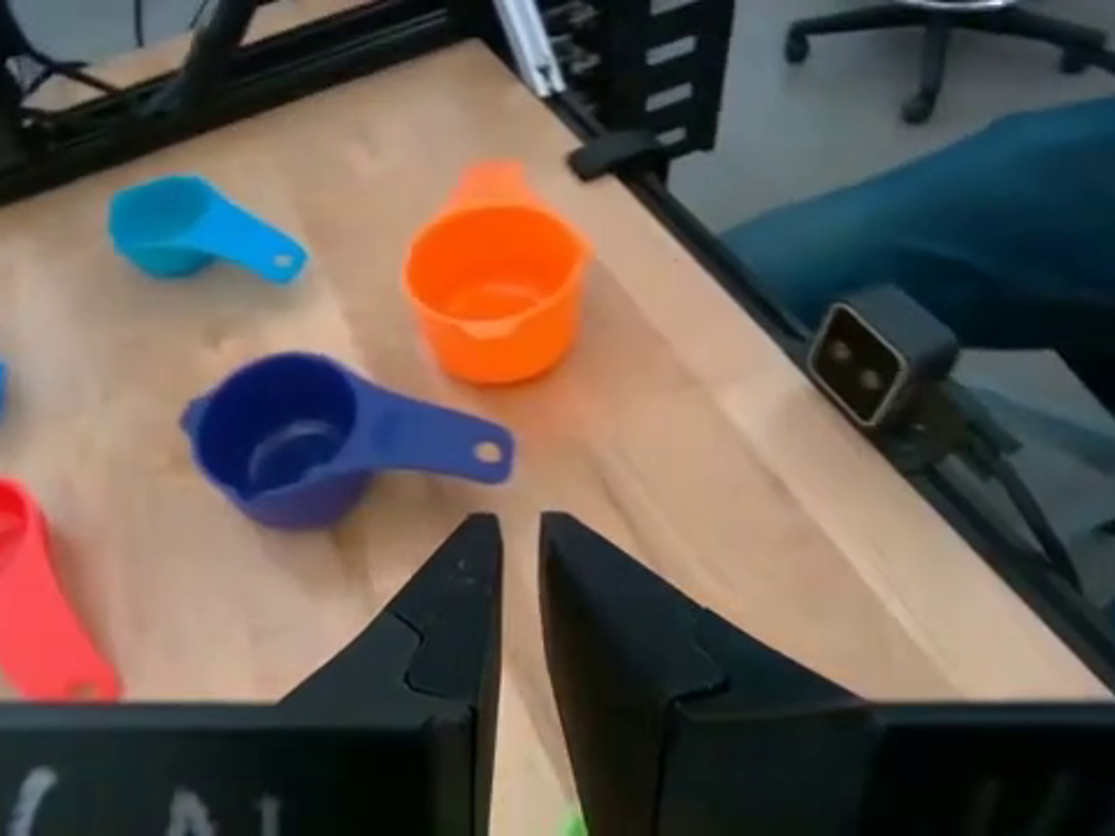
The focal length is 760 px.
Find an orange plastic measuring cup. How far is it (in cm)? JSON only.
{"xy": [498, 258], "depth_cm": 39.5}
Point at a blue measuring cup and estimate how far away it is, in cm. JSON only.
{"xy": [177, 228], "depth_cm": 45.8}
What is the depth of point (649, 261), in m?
0.418
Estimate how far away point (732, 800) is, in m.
0.051
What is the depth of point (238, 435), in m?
0.342
